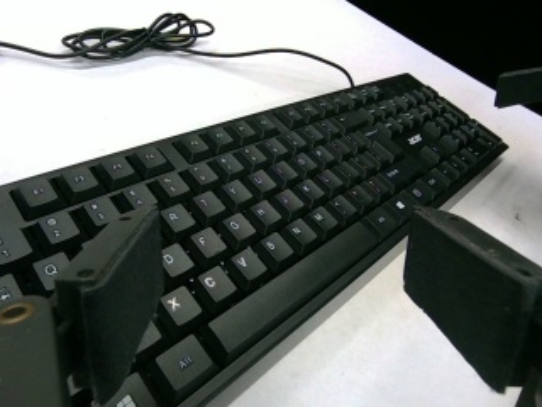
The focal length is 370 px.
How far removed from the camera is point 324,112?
28.4 cm

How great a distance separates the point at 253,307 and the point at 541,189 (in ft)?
1.135

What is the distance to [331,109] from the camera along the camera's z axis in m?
0.289

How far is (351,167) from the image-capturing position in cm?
24.7

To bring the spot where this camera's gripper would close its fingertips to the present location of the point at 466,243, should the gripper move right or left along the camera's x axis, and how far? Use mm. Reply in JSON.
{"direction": "right", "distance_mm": 35}

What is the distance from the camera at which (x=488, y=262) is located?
71 millimetres

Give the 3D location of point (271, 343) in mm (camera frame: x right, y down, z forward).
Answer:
(0, 59, 154)

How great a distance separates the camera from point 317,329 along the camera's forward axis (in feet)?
0.597

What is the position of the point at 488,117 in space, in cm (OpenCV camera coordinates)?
(26.5, -10.4, 45.7)

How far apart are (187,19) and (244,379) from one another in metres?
0.308

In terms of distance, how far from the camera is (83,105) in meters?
0.238

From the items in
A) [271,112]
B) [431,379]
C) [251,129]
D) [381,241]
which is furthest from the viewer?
[271,112]

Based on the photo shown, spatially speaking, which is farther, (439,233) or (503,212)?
(503,212)

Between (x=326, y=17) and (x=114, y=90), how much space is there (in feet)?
1.253

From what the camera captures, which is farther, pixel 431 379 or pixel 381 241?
pixel 381 241

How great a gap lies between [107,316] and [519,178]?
1.338 ft

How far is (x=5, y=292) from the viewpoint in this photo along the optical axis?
0.420ft

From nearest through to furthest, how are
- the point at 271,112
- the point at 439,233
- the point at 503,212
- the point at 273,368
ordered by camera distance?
the point at 439,233 < the point at 273,368 < the point at 271,112 < the point at 503,212

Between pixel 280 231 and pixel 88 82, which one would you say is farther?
pixel 88 82

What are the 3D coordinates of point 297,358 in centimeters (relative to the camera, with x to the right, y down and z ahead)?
(1.2, 7.1, 16.9)

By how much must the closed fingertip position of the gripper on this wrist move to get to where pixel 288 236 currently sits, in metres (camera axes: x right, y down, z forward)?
(0.004, 0.011, 0.079)

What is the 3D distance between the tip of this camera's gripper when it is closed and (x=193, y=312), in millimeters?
62

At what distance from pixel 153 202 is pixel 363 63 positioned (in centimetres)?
36.1

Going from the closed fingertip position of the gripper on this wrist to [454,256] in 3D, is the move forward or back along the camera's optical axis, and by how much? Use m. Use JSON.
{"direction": "back", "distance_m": 0.034}

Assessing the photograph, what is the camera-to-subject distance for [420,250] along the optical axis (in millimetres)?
89

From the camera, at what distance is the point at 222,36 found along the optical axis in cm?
37.6

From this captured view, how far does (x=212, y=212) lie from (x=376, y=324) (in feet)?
0.342
